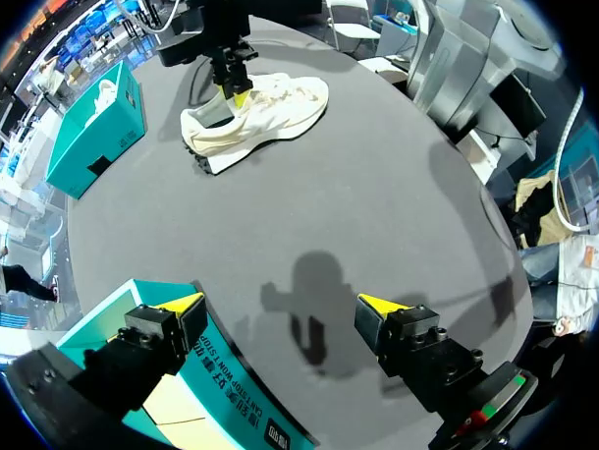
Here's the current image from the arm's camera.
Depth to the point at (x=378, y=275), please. 29.5 centimetres
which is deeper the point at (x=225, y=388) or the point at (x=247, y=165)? the point at (x=247, y=165)
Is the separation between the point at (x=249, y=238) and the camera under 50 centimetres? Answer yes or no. yes
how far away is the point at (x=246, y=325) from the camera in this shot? 27.3 centimetres
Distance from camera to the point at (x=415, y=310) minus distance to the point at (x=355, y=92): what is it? -33.2 centimetres
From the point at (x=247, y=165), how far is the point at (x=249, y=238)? 13.0 centimetres
